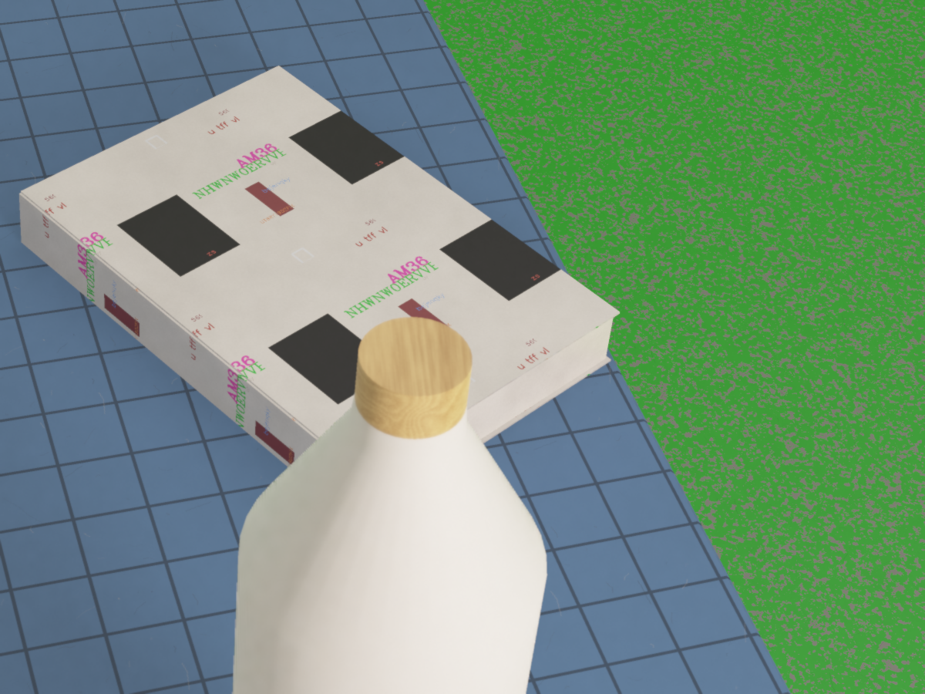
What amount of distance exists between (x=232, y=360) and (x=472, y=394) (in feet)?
0.342

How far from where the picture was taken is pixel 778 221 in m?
2.518

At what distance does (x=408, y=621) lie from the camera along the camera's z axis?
0.630 m

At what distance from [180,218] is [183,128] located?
6.7 centimetres

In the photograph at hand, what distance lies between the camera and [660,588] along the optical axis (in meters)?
0.976

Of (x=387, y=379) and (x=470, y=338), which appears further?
(x=470, y=338)

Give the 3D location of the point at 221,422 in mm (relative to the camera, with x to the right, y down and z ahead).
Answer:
(-105, 33, 1023)

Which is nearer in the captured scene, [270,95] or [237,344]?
[237,344]

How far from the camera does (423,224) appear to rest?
108.5cm

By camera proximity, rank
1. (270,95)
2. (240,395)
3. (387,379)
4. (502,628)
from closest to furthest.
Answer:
(387,379), (502,628), (240,395), (270,95)

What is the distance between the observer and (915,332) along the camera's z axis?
7.898ft

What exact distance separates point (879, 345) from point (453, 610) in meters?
1.807

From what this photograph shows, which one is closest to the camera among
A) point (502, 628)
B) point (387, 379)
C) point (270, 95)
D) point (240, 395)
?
point (387, 379)

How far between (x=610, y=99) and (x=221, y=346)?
1.681 m

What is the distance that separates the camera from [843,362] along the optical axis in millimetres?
2364

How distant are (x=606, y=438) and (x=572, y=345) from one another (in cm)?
4.4

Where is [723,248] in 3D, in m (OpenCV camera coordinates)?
(0.276, -0.104, 2.476)

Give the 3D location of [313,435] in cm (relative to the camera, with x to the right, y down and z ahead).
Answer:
(-6.3, 3.7, 98.1)

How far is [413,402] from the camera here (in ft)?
1.978

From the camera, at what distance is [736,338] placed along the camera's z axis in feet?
7.791

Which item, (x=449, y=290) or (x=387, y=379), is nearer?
(x=387, y=379)

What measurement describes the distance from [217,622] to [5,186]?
11.40 inches

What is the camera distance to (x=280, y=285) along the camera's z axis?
41.16 inches
